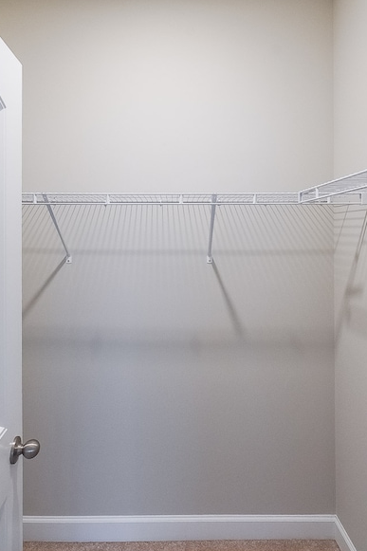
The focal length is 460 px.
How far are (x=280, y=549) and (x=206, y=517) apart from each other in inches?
14.3

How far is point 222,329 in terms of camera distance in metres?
2.20

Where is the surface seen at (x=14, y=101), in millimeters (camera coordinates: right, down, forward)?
(-440, -456, 1182)

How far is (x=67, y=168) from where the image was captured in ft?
7.09

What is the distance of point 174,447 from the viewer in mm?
2214

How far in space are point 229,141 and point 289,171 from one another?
1.04ft

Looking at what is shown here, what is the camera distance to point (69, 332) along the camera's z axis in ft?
7.20

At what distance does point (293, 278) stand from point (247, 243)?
10.9 inches

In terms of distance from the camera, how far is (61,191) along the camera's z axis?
218cm

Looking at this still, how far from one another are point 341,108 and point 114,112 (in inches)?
41.2

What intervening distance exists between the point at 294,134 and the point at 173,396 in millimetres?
1380

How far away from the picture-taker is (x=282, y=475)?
87.4 inches

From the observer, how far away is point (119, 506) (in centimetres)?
222

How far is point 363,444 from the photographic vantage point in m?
1.90

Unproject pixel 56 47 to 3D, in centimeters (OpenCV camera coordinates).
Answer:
(-60, -107, 212)

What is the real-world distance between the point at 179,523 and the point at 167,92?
6.70ft

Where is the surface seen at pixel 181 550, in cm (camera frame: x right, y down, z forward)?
(-1, 126, 214)

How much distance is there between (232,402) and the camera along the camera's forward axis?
221cm
